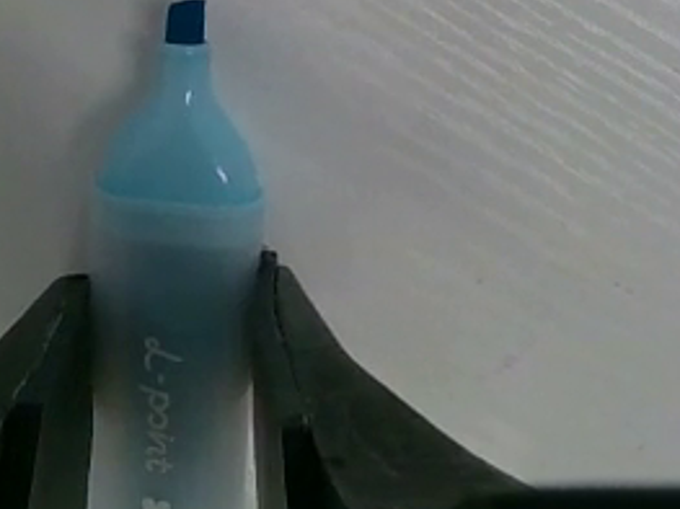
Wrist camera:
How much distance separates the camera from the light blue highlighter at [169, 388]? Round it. Looks like 14 cm.
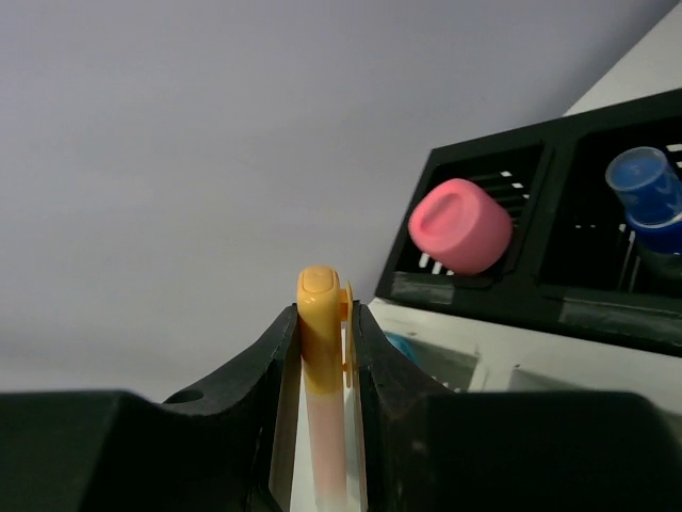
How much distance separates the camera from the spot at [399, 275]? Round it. Looks like 24 cm.
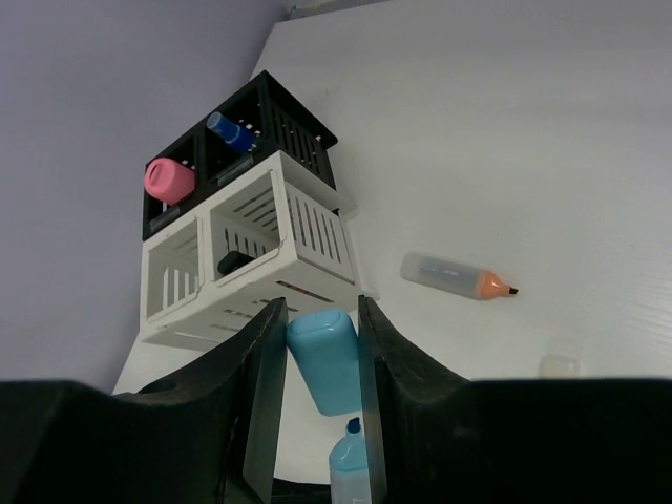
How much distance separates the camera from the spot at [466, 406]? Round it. Looks like 3 cm.
